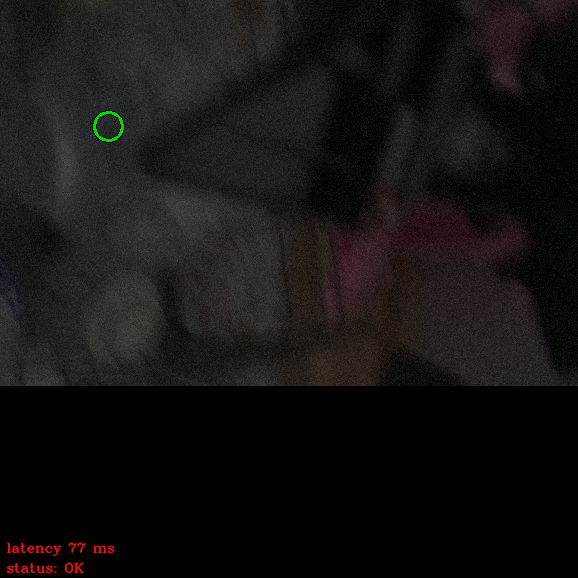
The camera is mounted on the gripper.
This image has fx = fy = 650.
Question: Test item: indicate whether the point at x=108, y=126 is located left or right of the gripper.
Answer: left

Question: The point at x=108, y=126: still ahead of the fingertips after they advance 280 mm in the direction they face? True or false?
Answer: False

